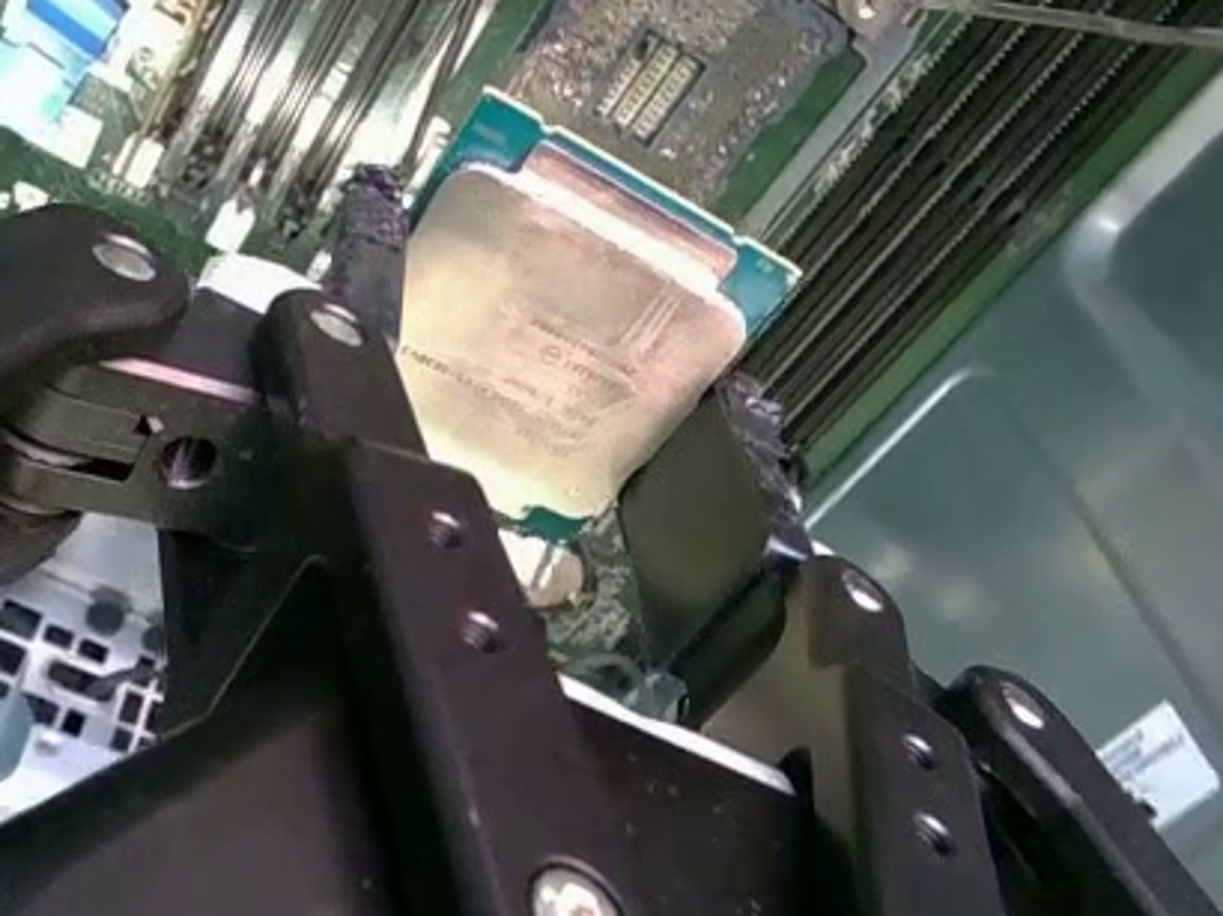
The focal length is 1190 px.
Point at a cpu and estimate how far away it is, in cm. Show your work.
Pixel: (568, 344)
Endpoints: (409, 239), (686, 414)
Size in the image = √((686 − 409)² + (414 − 239)²) = 328 px
Physical size ≈ 4.2 cm
Depth = focal length × physical size / size in the image = 1190 × 4.2 / 328 = 15.2 cm
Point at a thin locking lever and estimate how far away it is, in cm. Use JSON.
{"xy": [1078, 19], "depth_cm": 20.9}
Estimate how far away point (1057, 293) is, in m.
0.238
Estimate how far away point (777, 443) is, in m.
0.146
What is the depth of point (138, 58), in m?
0.229
